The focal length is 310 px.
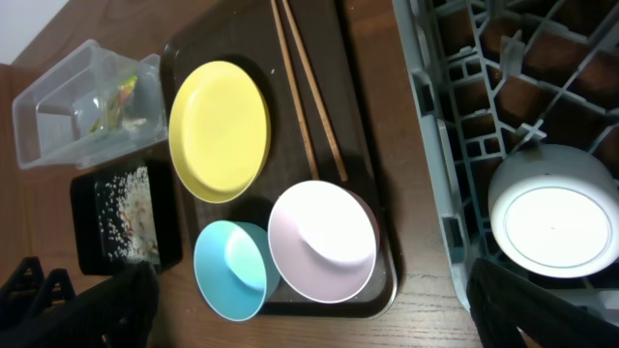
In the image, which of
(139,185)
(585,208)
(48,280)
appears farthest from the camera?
(139,185)

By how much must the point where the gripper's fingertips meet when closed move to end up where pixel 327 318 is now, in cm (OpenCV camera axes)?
(2.4, 12.9, 25.7)

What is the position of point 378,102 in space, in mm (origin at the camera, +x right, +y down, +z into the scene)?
(72, -70, 315)

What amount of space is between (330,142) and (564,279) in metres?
0.23

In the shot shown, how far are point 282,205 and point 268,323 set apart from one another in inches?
6.95

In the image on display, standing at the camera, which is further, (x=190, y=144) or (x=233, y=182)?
(x=190, y=144)

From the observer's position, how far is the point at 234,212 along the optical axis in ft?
1.40

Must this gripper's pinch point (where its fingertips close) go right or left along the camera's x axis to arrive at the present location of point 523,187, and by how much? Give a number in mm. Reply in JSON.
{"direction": "right", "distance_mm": 120}

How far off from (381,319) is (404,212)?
11.6 centimetres

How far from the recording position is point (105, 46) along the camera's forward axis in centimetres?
58.8

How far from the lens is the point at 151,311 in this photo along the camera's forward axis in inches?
3.64

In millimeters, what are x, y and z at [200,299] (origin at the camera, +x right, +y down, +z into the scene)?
(-160, 192, 473)

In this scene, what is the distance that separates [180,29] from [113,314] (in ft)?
1.61

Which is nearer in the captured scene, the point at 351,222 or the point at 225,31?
the point at 351,222

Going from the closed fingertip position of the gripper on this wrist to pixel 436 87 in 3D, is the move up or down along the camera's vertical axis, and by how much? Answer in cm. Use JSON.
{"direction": "up", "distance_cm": 9.7}

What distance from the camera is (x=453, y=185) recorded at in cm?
20.0

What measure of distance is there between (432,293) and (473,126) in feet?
0.52

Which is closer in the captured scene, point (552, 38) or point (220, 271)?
point (552, 38)

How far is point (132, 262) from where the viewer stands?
0.57m

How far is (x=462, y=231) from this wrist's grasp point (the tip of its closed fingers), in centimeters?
14.6

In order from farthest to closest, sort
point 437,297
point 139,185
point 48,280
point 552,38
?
point 139,185
point 48,280
point 437,297
point 552,38

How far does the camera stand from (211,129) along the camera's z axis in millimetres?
439

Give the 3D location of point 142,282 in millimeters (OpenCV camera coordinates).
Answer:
(-46, 31, 87)

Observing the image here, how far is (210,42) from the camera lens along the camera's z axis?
435 millimetres

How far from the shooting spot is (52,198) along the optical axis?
741mm

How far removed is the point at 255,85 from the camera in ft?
1.21

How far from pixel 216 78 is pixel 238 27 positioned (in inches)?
2.85
